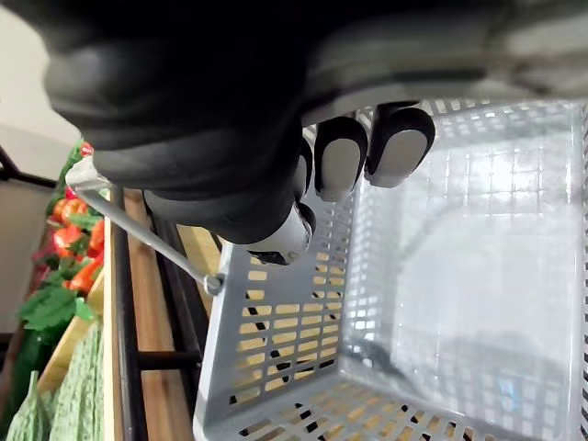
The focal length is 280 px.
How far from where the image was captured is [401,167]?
10.2 centimetres

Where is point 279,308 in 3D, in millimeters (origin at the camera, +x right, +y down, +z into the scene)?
(-6, 75, 268)

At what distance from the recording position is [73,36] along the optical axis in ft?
0.128

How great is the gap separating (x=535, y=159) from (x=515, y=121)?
4.1cm

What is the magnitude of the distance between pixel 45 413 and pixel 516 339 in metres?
0.596

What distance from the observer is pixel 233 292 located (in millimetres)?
213

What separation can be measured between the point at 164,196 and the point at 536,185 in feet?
1.015

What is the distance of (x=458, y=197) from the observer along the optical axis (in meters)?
0.279

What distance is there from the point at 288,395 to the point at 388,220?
208 mm

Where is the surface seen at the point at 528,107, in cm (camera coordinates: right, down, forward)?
(22.0, -11.3, 24.8)

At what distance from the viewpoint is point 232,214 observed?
7.4 cm

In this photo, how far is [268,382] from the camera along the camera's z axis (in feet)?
0.790

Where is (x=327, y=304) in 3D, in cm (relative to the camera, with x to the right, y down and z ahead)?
(4.6, 8.2, 31.0)

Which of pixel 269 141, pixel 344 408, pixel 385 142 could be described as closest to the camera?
pixel 269 141

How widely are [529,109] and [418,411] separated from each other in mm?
293

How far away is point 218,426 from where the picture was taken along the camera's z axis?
0.669 feet

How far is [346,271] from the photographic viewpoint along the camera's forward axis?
0.334 m

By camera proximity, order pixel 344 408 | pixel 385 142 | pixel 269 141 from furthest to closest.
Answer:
pixel 344 408 > pixel 385 142 > pixel 269 141

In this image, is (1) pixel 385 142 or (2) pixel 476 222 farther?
(2) pixel 476 222

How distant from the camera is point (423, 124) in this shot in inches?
3.45

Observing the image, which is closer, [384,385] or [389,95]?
[389,95]

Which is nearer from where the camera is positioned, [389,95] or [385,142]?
[389,95]

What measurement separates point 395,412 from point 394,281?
0.121 metres
